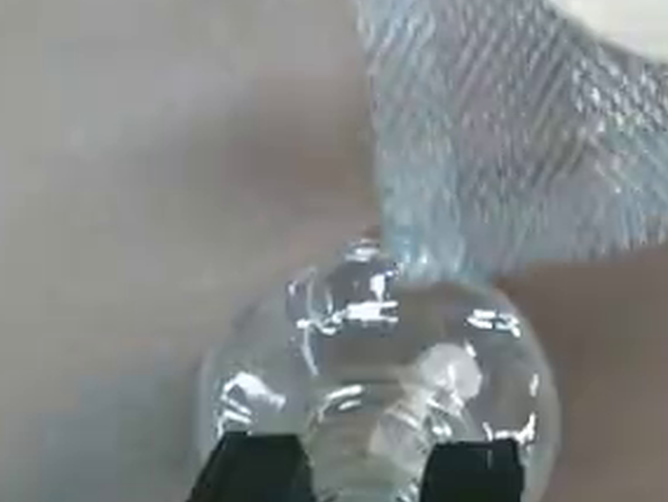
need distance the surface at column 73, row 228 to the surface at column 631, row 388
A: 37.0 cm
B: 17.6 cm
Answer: B: 17.6 cm
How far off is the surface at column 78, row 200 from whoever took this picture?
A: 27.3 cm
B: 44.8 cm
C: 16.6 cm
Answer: A: 27.3 cm
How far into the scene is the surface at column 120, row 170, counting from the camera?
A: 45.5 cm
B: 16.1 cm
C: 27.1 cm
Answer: C: 27.1 cm
